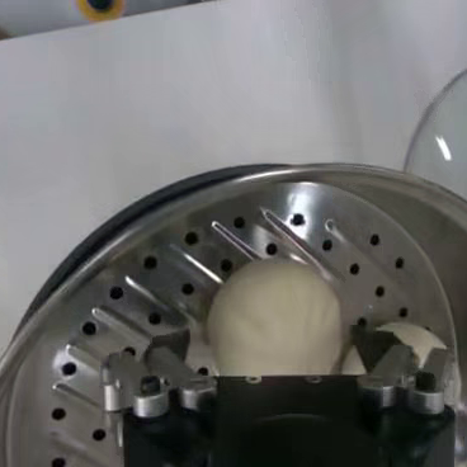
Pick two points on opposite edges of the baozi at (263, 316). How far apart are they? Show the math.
Real size ≈ 7.8 cm
Edge pixels: (208, 316), (340, 316)
Size in the image = 340 - 208 = 132 px
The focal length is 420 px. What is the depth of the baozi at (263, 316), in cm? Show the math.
Distance = focal length × real size / size in the image = 420 × 7.8 / 132 = 24.8 cm
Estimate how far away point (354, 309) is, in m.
0.263
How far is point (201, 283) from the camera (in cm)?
23.1
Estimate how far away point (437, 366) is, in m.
0.167
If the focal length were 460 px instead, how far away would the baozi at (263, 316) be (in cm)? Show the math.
Distance = focal length × real size / size in the image = 460 × 7.8 / 132 = 27.2 cm
